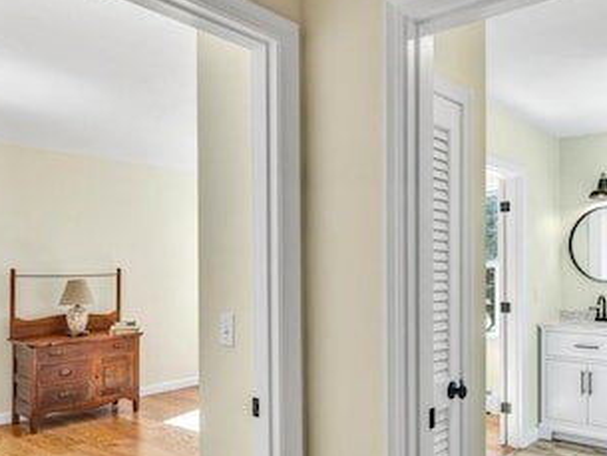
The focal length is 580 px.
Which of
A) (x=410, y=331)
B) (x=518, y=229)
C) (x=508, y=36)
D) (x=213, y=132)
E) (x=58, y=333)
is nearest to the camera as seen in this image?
(x=410, y=331)

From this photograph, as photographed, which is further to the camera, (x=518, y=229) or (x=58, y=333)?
(x=58, y=333)

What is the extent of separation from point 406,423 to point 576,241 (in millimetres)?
3704

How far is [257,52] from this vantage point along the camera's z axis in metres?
1.78

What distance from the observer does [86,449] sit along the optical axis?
4540 mm

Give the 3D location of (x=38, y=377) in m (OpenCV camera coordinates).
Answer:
(-2.14, 1.25, 5.08)

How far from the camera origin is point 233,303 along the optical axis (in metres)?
2.05

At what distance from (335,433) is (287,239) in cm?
59

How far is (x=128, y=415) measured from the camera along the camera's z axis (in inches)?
219

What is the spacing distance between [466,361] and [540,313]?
2475 millimetres

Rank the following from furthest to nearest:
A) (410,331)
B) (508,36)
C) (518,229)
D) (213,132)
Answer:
(518,229) → (508,36) → (213,132) → (410,331)

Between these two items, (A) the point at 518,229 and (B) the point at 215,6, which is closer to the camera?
(B) the point at 215,6

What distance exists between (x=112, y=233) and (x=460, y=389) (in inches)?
183

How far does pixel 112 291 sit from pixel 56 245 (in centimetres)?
70

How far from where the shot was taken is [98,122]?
4895 mm

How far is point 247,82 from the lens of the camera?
6.85 ft

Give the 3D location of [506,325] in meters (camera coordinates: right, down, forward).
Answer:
(1.60, 0.77, 4.31)

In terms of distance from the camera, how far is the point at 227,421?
206cm

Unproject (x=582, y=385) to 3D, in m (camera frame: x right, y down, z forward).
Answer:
(2.14, 1.21, 4.10)

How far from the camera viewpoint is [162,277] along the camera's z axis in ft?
21.5

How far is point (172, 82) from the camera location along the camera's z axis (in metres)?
3.87

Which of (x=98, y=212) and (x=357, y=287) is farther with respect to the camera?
(x=98, y=212)

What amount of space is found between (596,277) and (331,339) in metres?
3.60
